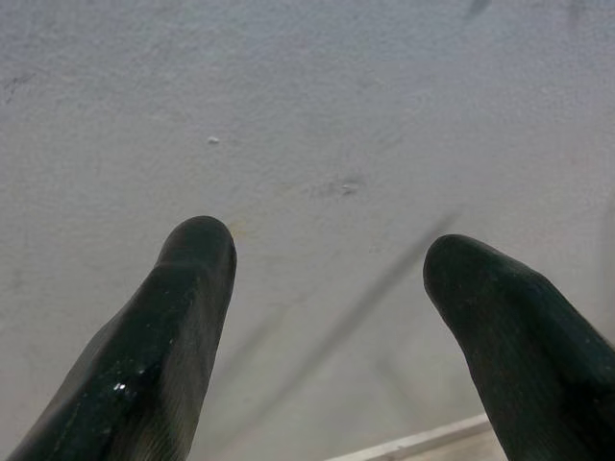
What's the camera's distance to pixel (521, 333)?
6.6 cm
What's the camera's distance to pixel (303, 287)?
29.7 cm
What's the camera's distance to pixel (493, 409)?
7.5 cm
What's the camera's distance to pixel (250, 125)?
19.3 cm
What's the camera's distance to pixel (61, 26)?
14.4 cm
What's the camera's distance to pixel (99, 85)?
16.1 cm
